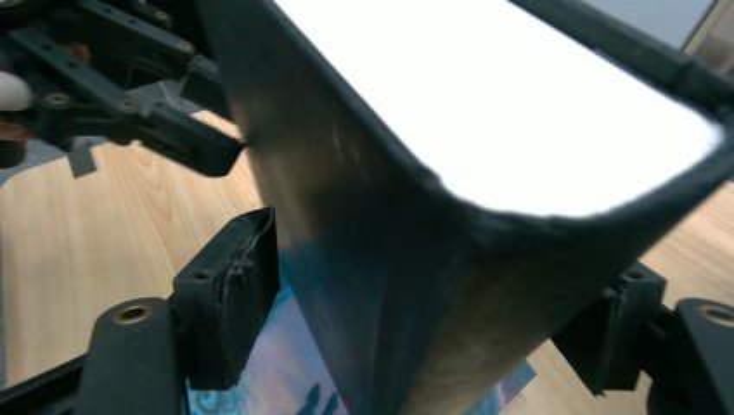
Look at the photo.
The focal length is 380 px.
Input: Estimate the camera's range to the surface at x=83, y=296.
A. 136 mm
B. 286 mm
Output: B
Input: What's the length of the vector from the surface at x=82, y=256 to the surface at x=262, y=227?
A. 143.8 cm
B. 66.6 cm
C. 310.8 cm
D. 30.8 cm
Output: D
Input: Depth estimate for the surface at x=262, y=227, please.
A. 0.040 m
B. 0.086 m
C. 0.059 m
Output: B
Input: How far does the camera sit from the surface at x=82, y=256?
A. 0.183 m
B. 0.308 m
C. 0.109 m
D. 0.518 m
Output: B
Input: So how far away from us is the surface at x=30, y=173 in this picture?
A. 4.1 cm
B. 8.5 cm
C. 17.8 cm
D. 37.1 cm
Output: D
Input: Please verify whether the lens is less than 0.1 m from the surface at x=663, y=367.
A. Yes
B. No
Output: A
